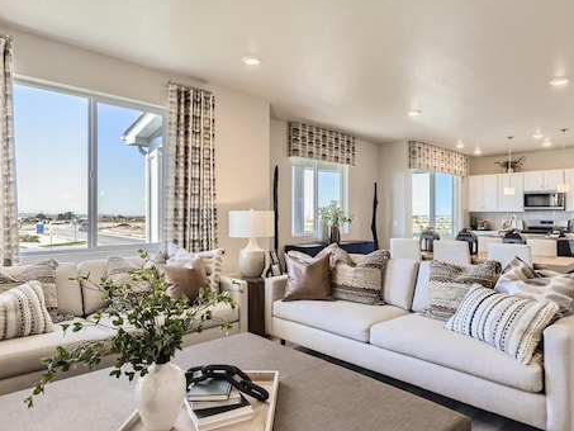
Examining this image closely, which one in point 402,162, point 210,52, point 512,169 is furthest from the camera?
point 512,169

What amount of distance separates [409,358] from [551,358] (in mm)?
784

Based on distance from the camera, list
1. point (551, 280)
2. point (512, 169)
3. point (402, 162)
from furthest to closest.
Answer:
point (512, 169) → point (402, 162) → point (551, 280)

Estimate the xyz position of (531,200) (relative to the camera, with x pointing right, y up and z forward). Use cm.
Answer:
(507, 30, 791)

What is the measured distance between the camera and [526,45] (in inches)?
124

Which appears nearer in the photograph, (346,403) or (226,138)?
(346,403)

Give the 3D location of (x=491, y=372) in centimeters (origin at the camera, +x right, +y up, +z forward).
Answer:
(108, -83, 201)

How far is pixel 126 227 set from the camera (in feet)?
12.4

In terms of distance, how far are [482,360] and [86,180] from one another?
3.42 meters

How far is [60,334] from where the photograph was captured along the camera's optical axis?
7.82 feet

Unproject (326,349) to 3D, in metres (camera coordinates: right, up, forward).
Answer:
(0.30, -1.02, 2.90)

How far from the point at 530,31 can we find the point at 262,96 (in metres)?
2.71

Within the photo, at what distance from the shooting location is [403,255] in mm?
4302

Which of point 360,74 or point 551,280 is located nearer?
point 551,280

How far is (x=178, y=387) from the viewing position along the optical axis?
1207 mm

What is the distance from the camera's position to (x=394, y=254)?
4.44 metres

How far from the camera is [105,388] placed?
1580mm

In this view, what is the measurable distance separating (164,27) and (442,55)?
234 cm

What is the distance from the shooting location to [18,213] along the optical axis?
314cm

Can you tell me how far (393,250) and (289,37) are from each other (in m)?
2.58

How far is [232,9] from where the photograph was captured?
8.79 ft

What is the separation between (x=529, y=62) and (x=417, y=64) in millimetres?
997

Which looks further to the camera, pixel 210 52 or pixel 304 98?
pixel 304 98
